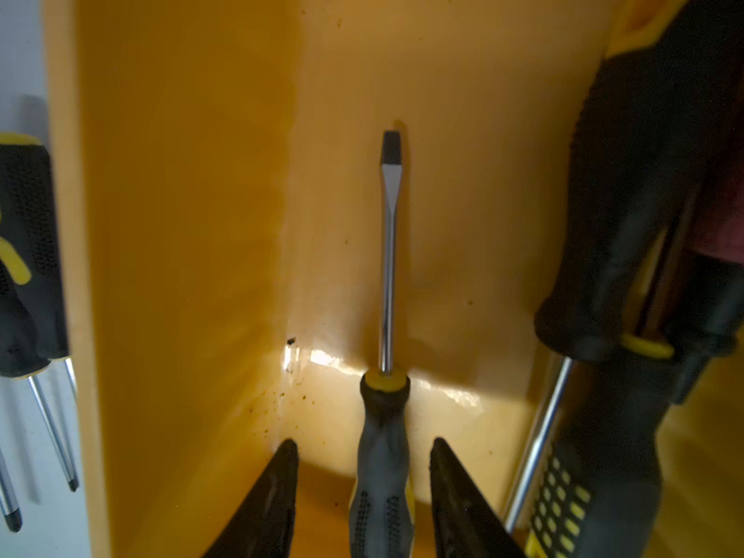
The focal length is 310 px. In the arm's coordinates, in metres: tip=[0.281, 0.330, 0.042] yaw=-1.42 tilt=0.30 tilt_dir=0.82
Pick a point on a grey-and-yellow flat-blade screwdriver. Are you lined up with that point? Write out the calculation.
Grey-and-yellow flat-blade screwdriver: at (388, 289)
Spot straight below the gripper: (367, 428)
Error right in the picture ≈ 0.004 m
Error up in the picture ≈ 0.043 m
Picture right, in the arm's axes = (cos(yaw), sin(yaw)) = (cos(-1.42), sin(-1.42)) = (0.150, -0.989)
Picture up, in the arm's axes = (-sin(yaw), cos(yaw)) = (0.989, 0.150)
Move = error right × picture right + error up × picture up = 0.004 × (0.150, -0.989) + 0.043 × (0.989, 0.150) = (0.043, 0.002) m
Goal = tip + move = (0.281, 0.330) + (0.043, 0.002) = (0.324, 0.332) m
Length of the move = √(0.043² + 0.002²) = 0.043 m
Lined up (within 0.02 m)? 0.043 ≥ 0.02, so no
